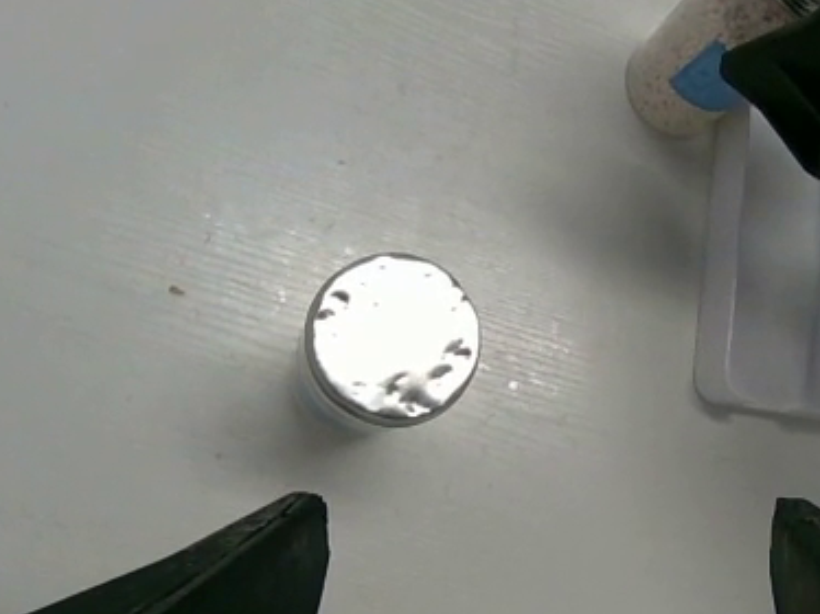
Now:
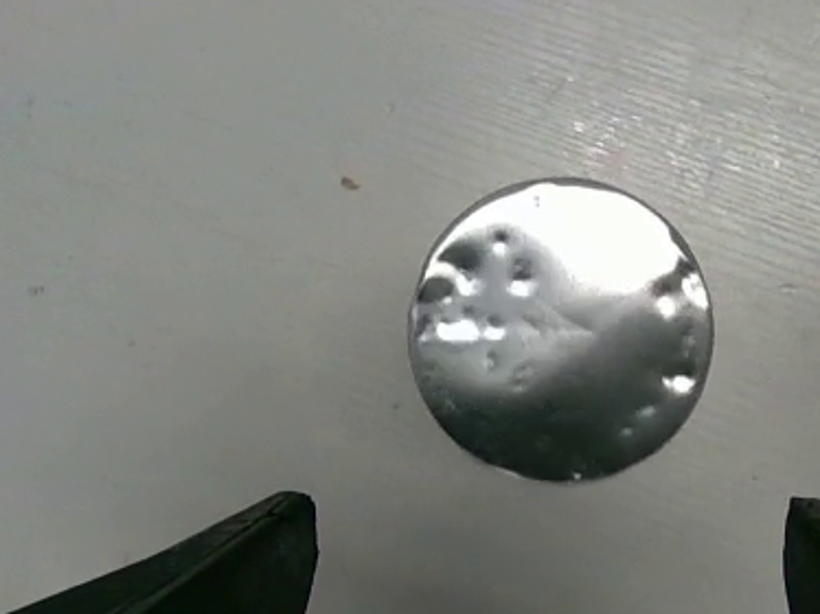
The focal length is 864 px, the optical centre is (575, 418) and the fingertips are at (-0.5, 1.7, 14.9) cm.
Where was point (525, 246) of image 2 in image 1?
[380, 294]
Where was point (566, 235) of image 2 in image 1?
[403, 290]
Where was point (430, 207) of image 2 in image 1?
[242, 308]
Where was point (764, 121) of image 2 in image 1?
[472, 247]
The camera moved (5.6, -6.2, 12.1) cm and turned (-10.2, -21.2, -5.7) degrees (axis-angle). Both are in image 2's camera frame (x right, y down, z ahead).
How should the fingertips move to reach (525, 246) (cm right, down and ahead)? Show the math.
Same point in image 1: (380, 294)
Lens distortion: small
Without the rotation = (380, 294) rotated by (10.2, 21.2, 5.7) degrees = (725, 129)
Disparity in x = 725 − 525 = 200 px
Pixels from centre = 725 − 575 = 150 px
Depth = (focal length × move right − pixels from centre × move ahead) ÷ disparity = (864 × 5.6 − 150 × 12.1) ÷ 200 = (4838.4 − 1815) ÷ 200 = 3023.4 ÷ 200 = 15.1 cm
Right of the camera = (x − centre x) × depth ÷ focal length = (525 − 575) × 15.1 ÷ 864 = -0.9 cm
Down from the camera = (y − centre y) × depth ÷ focal length = (246 − 418) × 15.1 ÷ 864 = -3.0 cm
Offset = (right, down, depth) − fingertips = (-0.9, -3.0, 15.1) − (-0.5, 1.7, 14.9) = (-0.4, -4.7, 0.2) cm
Between the fingers? no
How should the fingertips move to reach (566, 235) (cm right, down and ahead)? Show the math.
Same point in image 1: (403, 290)
Lens distortion: small
Without the rotation = (403, 290) rotated by (10.2, 21.2, 5.7) degrees = (749, 125)
Disparity in x = 749 − 566 = 183 px
Pixels from centre = 749 − 575 = 174 px
Depth = (focal length × move right − pixels from centre × move ahead) ÷ disparity = (864 × 5.6 − 174 × 12.1) ÷ 183 = (4838.4 − 2105.4) ÷ 183 = 2733 ÷ 183 = 14.9 cm
Right of the camera = (x − centre x) × depth ÷ focal length = (566 − 575) × 14.9 ÷ 864 = -0.2 cm
Down from the camera = (y − centre y) × depth ÷ focal length = (235 − 418) × 14.9 ÷ 864 = -3.2 cm
Offset = (right, down, depth) − fingertips = (-0.2, -3.2, 14.9) − (-0.5, 1.7, 14.9) = (0.3, -4.9, 0.0) cm
Between the fingers? no
